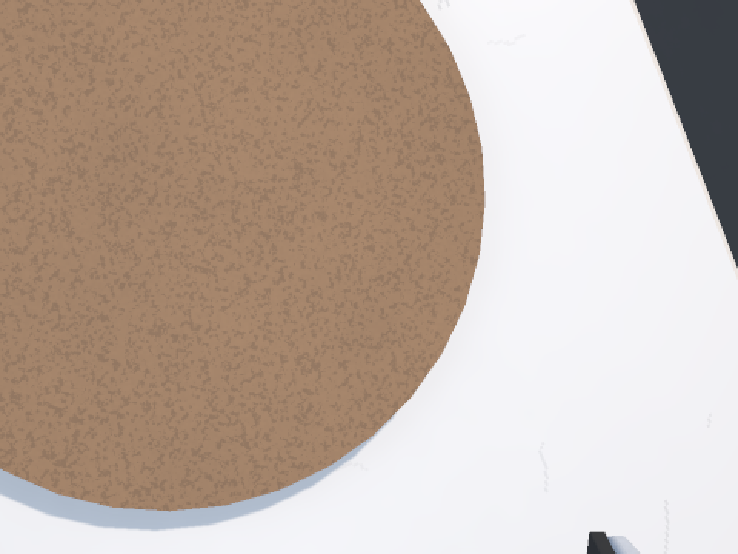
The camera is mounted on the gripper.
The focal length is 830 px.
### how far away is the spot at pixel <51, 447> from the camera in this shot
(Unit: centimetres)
Close to 12 cm.

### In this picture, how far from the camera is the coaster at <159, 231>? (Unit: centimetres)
Depth: 12 cm.

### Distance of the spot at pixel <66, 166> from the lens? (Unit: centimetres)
That's 12 cm.

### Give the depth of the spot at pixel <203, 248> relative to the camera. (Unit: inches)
5 in, roughly.

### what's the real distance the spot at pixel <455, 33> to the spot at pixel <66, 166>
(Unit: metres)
About 0.06 m apart.

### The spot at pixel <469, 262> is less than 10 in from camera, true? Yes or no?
yes

